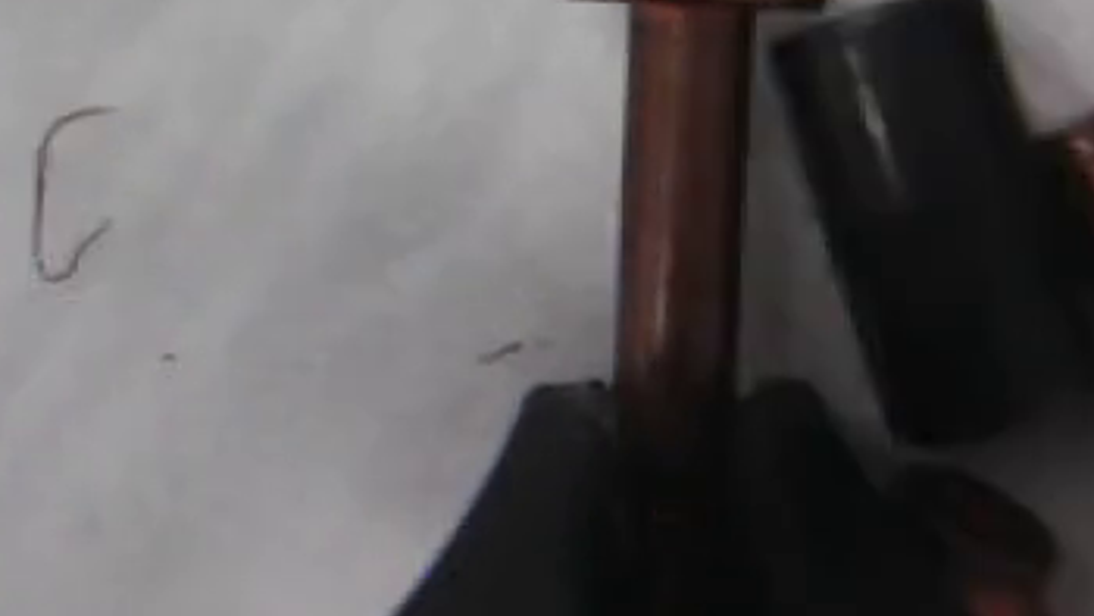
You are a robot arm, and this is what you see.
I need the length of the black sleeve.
34 millimeters.
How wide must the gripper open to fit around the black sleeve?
17 millimeters.
